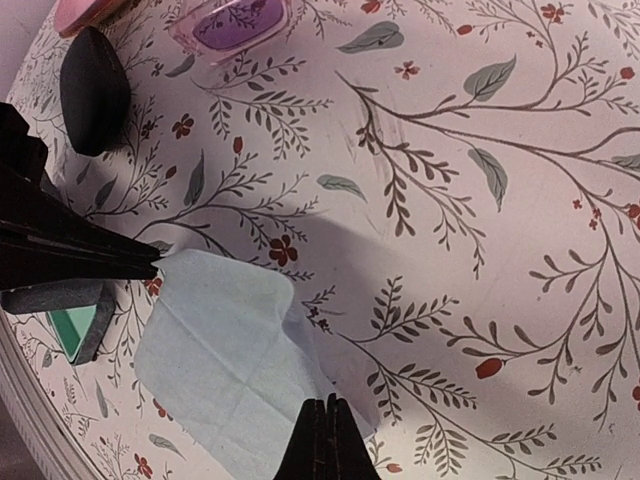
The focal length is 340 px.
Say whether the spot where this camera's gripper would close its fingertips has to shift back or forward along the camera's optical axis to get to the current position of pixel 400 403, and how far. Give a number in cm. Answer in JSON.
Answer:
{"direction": "forward", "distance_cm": 3.4}

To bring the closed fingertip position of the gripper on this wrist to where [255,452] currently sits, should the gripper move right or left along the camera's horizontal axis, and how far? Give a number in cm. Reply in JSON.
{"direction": "left", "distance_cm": 3.4}

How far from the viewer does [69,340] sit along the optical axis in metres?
0.20

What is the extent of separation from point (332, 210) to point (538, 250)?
0.289ft

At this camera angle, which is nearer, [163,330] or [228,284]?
[228,284]

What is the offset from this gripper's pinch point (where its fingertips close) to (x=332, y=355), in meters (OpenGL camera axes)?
(0.003, 0.002, -0.047)

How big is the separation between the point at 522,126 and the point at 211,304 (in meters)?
0.16

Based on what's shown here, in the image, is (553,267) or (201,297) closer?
(553,267)

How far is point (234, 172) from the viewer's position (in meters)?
0.17

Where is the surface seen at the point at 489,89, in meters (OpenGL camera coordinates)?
(0.074, 0.065, -0.128)

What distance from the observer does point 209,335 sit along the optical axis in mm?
158

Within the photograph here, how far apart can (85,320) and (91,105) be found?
0.15 m

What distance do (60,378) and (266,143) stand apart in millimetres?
268

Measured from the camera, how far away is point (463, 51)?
0.13 meters

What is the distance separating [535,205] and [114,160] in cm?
25.7

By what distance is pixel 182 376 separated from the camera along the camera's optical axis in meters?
0.17

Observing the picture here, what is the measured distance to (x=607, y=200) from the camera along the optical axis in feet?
0.35

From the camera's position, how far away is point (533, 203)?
4.63 inches

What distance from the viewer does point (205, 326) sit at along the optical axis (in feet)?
0.52

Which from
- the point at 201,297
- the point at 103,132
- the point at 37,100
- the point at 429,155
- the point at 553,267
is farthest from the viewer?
the point at 37,100

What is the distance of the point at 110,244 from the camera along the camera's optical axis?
10.9cm

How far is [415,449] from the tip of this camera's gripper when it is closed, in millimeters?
61

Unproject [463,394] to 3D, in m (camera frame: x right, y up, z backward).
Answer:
(0.057, -0.063, -0.119)

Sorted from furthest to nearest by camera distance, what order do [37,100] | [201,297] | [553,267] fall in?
[37,100], [201,297], [553,267]

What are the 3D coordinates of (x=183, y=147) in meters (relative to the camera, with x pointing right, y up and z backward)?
(-0.082, 0.053, -0.186)

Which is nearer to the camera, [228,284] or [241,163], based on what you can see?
[228,284]

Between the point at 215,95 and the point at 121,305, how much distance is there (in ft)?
0.47
